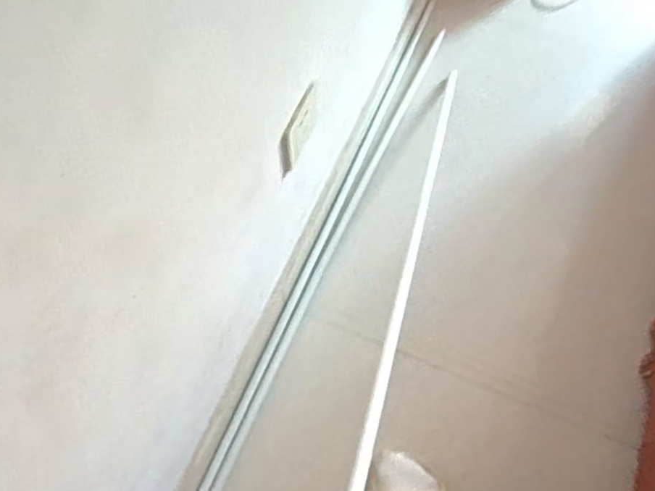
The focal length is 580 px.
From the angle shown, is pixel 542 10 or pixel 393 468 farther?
pixel 542 10

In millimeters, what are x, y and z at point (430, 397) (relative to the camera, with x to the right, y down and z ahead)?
(172, 255, 979)

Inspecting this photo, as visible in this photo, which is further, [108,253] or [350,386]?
[350,386]

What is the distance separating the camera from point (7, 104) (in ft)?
0.855

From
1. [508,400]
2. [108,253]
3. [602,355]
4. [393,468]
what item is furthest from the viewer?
[602,355]

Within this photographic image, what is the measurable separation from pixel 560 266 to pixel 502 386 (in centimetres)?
29.3

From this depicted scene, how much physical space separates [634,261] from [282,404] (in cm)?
74.6

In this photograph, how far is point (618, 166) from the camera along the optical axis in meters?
1.223

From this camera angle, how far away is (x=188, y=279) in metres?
0.526

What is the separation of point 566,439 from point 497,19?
0.929 meters

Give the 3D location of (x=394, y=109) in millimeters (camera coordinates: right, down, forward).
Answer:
(137, -279, 1200)

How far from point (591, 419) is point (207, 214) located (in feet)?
2.540

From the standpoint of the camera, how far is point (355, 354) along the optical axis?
0.945 meters

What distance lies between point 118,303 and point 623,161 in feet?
3.729

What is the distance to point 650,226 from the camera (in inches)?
46.35

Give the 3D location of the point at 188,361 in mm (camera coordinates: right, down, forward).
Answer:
(-152, 127, 624)

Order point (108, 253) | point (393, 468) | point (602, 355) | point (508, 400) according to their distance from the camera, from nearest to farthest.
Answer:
point (108, 253) → point (393, 468) → point (508, 400) → point (602, 355)

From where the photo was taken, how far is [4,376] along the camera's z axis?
1.024ft

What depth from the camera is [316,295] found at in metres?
1.018

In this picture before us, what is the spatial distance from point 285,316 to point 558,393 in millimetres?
480

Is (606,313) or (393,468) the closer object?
(393,468)

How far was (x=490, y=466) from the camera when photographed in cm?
94.5

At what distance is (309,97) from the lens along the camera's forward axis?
709 millimetres
